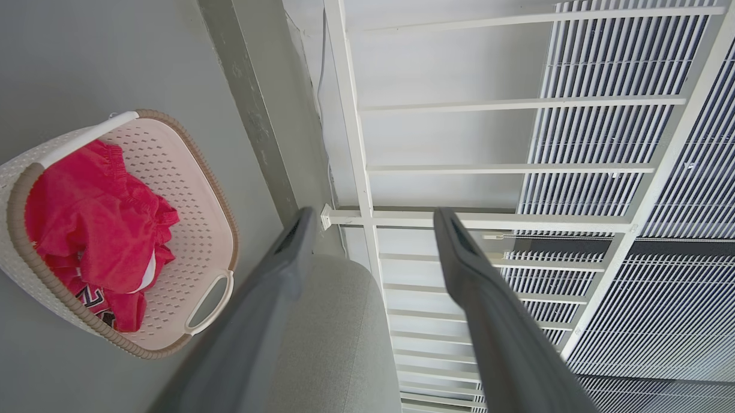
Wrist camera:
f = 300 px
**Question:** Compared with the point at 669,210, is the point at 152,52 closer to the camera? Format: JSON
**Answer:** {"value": true}

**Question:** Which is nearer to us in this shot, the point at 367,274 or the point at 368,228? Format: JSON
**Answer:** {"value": "point at 367,274"}

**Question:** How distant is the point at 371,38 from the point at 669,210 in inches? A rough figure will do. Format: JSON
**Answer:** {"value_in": 43}

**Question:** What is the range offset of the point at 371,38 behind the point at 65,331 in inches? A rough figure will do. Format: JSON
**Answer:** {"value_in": 21}

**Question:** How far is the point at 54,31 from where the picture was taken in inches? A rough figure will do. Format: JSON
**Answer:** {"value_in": 13}

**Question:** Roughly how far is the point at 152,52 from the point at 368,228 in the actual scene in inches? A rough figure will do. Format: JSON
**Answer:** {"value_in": 29}

